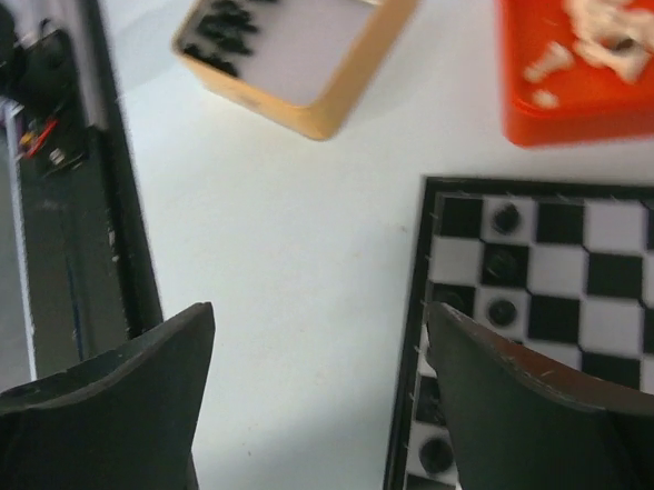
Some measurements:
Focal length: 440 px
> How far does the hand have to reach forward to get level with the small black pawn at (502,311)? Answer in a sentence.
The remaining forward travel before the fingers are even with the small black pawn at (502,311) is 0.089 metres.
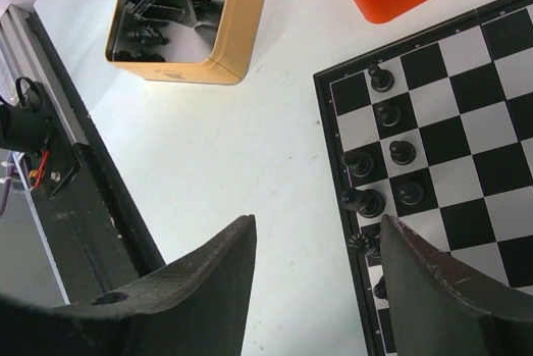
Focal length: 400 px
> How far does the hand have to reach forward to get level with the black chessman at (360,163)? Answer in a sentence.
The remaining forward travel before the fingers are even with the black chessman at (360,163) is 0.142 metres.
